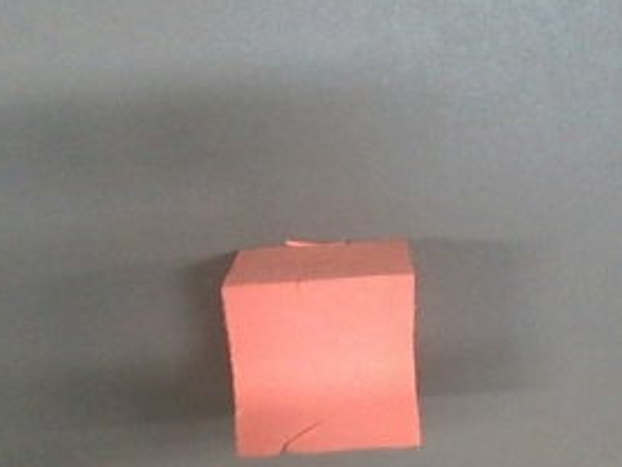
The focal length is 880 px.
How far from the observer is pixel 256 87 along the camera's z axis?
32.1 centimetres

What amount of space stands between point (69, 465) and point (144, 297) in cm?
7.7

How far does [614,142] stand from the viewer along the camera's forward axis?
318 millimetres

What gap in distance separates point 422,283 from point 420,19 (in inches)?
3.70

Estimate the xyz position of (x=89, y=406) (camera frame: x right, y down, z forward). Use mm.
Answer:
(-85, 68, 345)

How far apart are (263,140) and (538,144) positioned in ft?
0.325

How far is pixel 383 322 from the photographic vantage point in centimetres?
28.0

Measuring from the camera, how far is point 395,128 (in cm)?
32.1

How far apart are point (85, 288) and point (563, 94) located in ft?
0.618

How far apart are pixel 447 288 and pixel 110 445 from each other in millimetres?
146

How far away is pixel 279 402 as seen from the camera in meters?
0.284

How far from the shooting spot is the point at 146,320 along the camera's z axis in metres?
0.338

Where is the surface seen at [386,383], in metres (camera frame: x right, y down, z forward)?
(0.025, 0.049, 0.282)

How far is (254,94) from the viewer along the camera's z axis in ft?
1.054

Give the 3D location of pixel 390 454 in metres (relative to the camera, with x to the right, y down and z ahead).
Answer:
(0.032, 0.088, 0.343)

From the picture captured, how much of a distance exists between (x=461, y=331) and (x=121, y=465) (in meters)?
0.144

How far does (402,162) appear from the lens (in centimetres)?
32.3

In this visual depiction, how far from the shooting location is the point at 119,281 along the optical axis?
0.335m
